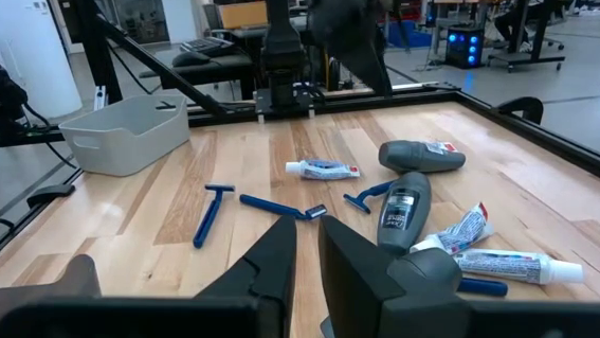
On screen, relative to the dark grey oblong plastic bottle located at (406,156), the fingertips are lower.
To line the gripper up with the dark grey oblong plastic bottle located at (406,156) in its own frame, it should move 16.2 cm right and 8.5 cm down.
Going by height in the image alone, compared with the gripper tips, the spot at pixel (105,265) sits lower.
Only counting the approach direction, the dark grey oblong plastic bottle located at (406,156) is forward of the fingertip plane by 33.3 cm.
